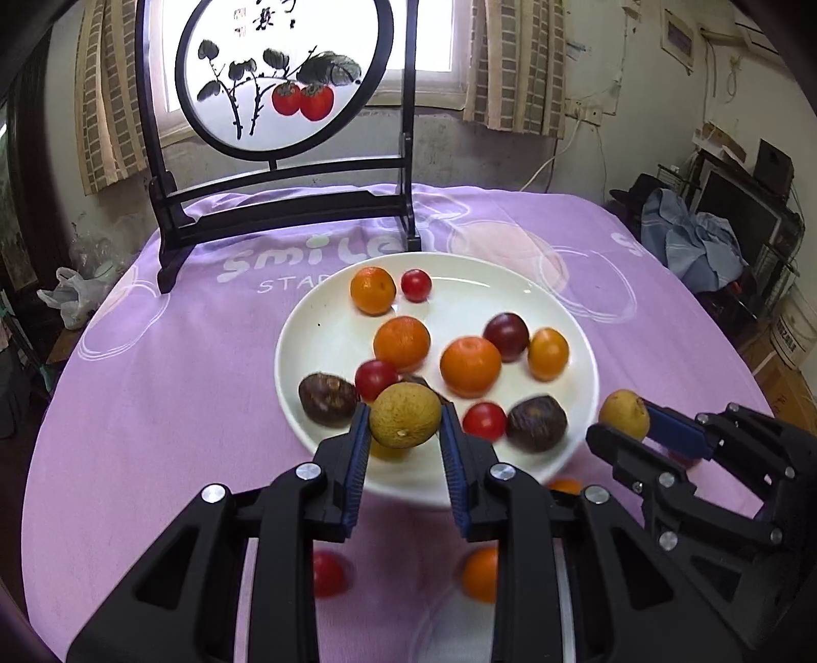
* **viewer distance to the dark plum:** 240 mm
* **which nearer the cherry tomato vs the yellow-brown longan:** the yellow-brown longan
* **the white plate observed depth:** 269 mm
